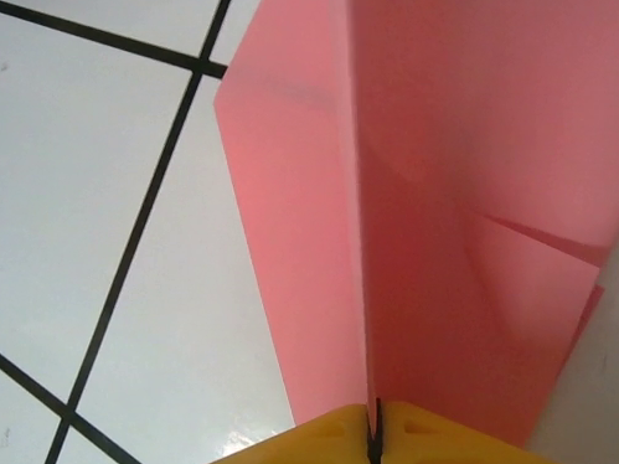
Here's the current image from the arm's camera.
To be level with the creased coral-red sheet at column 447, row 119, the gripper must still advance 32 mm.
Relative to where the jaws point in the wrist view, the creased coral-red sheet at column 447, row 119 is 52 mm up.
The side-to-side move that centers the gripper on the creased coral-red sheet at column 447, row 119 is 14 mm right.
